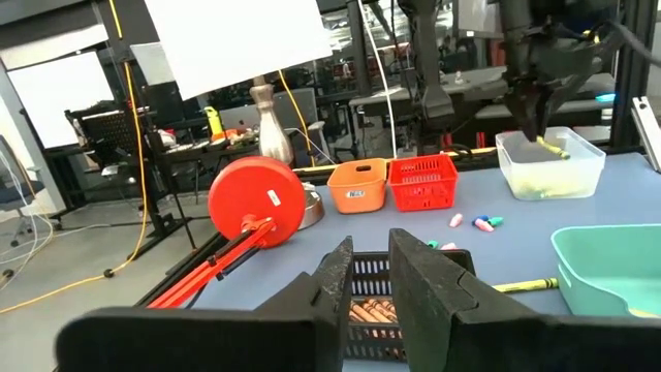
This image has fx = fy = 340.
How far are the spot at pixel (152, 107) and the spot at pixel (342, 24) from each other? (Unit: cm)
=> It comes to 167.7 centimeters.
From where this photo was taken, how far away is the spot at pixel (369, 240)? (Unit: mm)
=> Roughly 506 millimeters.
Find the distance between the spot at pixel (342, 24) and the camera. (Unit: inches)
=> Looks like 112.4 inches.
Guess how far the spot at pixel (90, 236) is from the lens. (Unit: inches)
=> Somewhere near 124.5 inches.
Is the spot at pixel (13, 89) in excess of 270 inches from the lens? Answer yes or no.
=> No.
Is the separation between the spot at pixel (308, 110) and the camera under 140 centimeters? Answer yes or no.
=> No.
